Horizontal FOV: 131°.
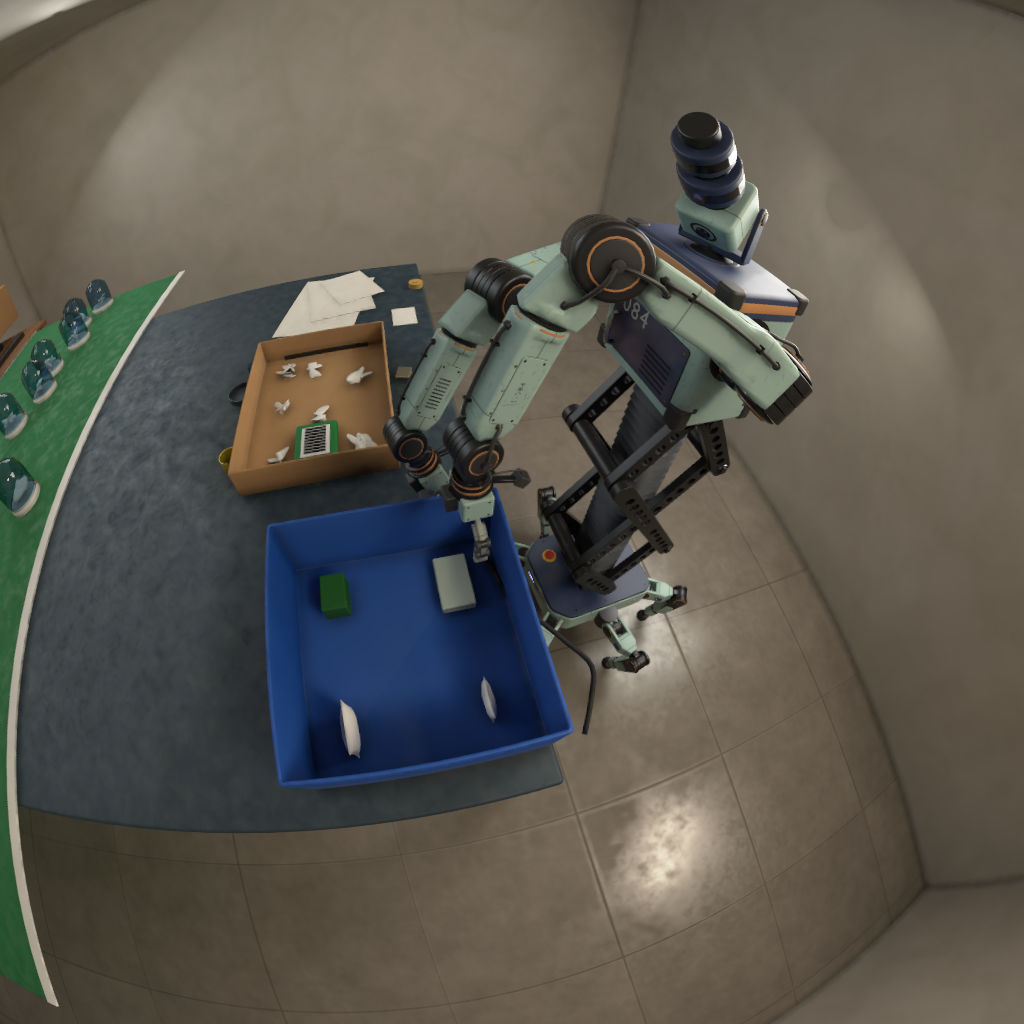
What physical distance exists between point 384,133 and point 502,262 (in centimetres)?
282.3

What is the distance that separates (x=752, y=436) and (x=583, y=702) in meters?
1.677

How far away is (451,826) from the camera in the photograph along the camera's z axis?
1.196 metres

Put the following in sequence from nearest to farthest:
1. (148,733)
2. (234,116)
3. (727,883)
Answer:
(148,733)
(727,883)
(234,116)

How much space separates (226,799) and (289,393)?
1127 mm

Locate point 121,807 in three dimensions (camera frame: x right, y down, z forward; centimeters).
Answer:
(-81.9, 61.9, 52.6)

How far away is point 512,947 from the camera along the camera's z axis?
0.949 metres

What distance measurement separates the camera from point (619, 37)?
5.982 feet

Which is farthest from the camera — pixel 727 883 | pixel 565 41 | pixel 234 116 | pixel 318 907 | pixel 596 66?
pixel 596 66

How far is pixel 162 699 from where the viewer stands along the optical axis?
2.262ft

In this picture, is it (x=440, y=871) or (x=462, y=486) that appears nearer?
(x=462, y=486)

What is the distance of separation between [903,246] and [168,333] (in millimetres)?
3052

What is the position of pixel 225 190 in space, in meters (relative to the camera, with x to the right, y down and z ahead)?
(-2.039, -2.288, 2.122)

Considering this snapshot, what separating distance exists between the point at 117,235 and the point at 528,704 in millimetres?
4061

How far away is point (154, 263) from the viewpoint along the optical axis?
2.291 m

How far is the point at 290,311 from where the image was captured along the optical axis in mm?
1536

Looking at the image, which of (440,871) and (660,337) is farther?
(440,871)

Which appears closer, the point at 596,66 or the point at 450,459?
the point at 450,459

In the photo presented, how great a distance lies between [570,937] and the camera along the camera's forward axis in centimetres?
97.8

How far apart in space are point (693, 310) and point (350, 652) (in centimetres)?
82.6

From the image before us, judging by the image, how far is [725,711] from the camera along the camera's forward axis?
1489mm

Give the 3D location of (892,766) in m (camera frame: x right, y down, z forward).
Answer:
(1.786, 1.195, 1.303)

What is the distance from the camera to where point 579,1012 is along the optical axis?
0.788 m
